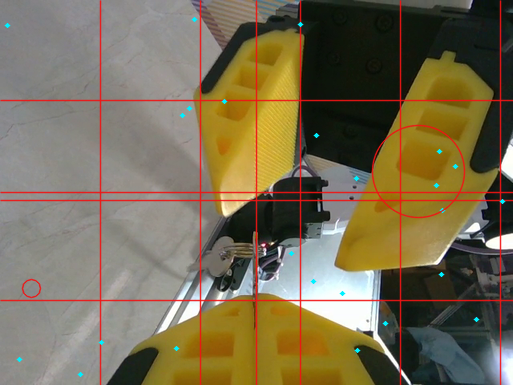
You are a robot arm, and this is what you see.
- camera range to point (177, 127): 46 cm
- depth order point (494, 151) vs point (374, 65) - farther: point (374, 65)
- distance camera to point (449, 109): 8 cm
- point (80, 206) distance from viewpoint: 32 cm
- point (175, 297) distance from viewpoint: 38 cm
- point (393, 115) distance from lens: 13 cm
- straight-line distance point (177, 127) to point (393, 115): 38 cm
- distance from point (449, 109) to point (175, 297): 37 cm
